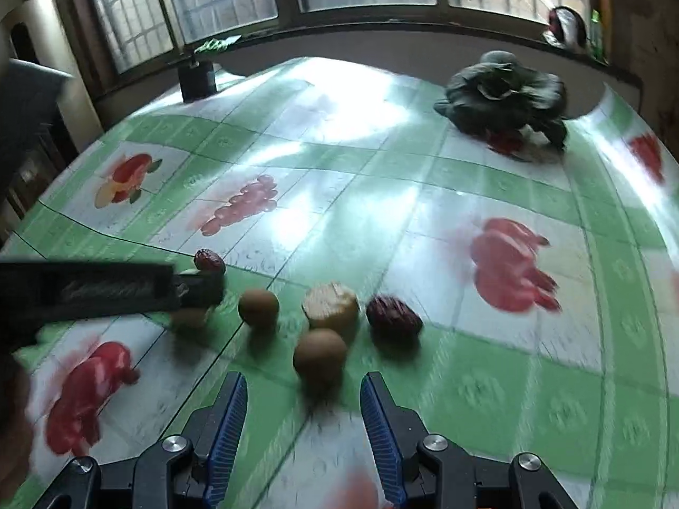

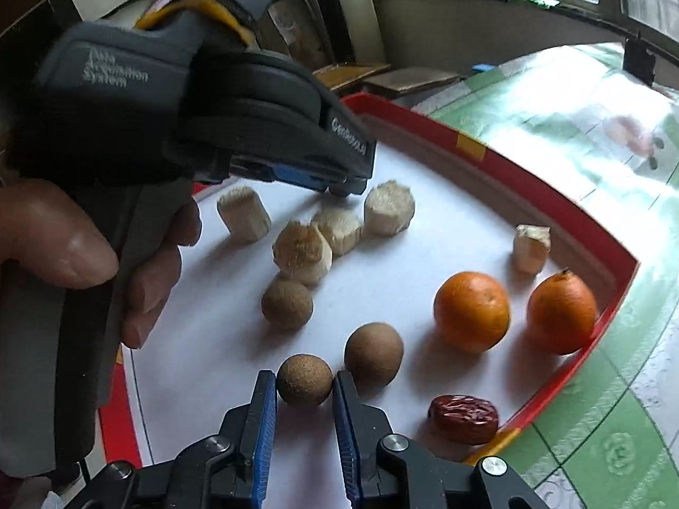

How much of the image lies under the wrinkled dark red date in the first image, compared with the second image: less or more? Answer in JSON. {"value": "more"}
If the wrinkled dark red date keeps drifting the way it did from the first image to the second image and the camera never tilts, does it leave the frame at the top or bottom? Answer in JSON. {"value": "bottom"}
